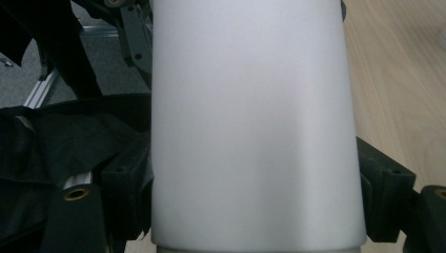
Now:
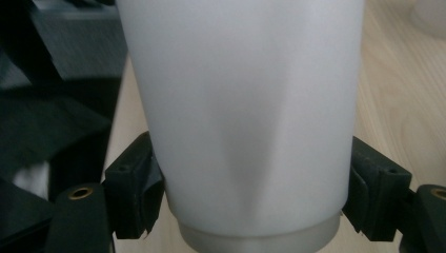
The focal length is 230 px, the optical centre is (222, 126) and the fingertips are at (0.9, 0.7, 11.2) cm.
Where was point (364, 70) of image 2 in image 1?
[386, 94]
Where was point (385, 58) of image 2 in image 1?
[409, 83]
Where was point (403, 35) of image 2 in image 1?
[430, 58]
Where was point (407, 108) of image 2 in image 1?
[432, 133]
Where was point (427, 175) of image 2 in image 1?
out of view
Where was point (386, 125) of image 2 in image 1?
[407, 150]
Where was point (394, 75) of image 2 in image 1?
[419, 100]
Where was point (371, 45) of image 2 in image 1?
[395, 70]
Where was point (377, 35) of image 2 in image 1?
[401, 59]
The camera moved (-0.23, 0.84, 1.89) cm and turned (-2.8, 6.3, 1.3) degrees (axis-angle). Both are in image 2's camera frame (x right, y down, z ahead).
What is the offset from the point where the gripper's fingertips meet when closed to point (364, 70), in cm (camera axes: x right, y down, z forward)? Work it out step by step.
Match in image 1: (386, 94)
Lens distortion: small
Corrected for the turn = (386, 94) rotated by (2.8, -6.3, -1.3) degrees = (351, 82)
Disparity in x = 351 - 364 = -13 px
Pixels from centre = 351 - 222 = 129 px
Depth = (focal length · move right - pixels from centre · move ahead) / disparity = (230 · (-0.23) - 129 · 1.89) / (-13) = (-52.9 - 243.81) / (-13) = -296.71 / (-13) = 22.8 cm
Right of the camera = (x - centre x) · depth / focal length = (364 - 222) · 22.8 / 230 = 14.1 cm
Down from the camera = (y - centre y) · depth / focal length = (70 - 126) · 22.8 / 230 = -5.6 cm
From the fingertips = (right, down, depth) - fingertips = (14.1, -5.6, 22.8) - (0.9, 0.7, 11.2) = (13.2, -6.3, 11.6) cm
Between the fingers? no
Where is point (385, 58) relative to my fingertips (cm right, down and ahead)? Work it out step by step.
Match in image 1: (409, 83)
Lens distortion: small
Corrected for the turn = (409, 83) rotated by (2.8, -6.3, -1.3) degrees = (371, 71)
Disparity in x = 371 - 385 = -14 px
Pixels from centre = 371 - 222 = 149 px
Depth = (focal length · move right - pixels from centre · move ahead) / disparity = (230 · (-0.23) - 149 · 1.89) / (-14) = (-52.9 - 281.61) / (-14) = -334.51 / (-14) = 23.9 cm
Right of the camera ≈ 17.2 cm
Down from the camera ≈ -7.1 cm
From the fingertips = (right, down, depth) - fingertips = (17.2, -7.1, 23.9) - (0.9, 0.7, 11.2) = (16.3, -7.8, 12.7) cm
Between the fingers? no
